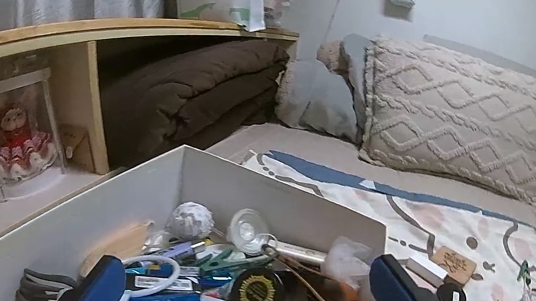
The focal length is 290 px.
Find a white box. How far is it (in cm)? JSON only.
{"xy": [287, 196], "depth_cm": 31.7}
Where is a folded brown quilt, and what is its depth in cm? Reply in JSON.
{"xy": [192, 92], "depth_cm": 54.4}
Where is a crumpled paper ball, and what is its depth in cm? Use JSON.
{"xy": [192, 219], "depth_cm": 31.8}
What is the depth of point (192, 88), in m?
0.544
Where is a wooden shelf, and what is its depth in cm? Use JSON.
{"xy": [83, 32], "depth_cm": 37.2}
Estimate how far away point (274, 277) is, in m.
0.243
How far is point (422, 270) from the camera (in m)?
0.345
